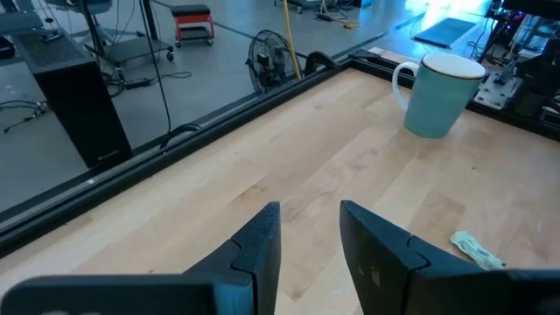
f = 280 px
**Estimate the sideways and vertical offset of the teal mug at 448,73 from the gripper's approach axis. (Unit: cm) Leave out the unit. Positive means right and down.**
[23.6, -3.4]

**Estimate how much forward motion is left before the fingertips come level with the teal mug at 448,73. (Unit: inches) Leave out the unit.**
13.5

